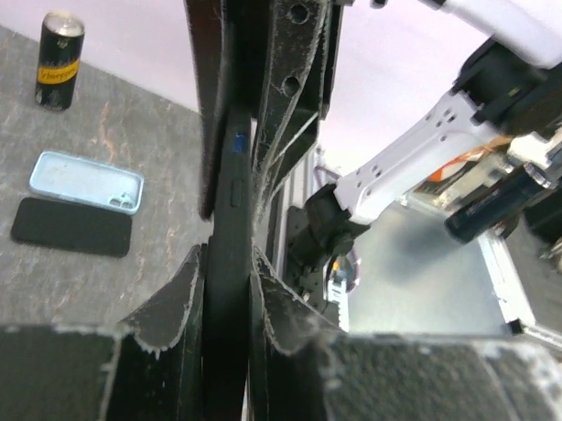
Input: How far apart, point to point, are the light blue case located at (72, 178) and the phone located at (56, 224)? Measure in millimetres. Use a full sentence.
Output: The real-world distance between the light blue case located at (72, 178) and the phone located at (56, 224) is approximately 85 millimetres.
Input: What's the physical length of the phone located at (56, 224)? Measure in millimetres. Use a full sentence.
Output: In the real world, the longest dimension of the phone located at (56, 224) is about 148 millimetres.
Input: Along its longest axis, how long is the light blue case? Measure in millimetres. Use a full sentence.
Output: Tip to tip, the light blue case measures about 155 millimetres.
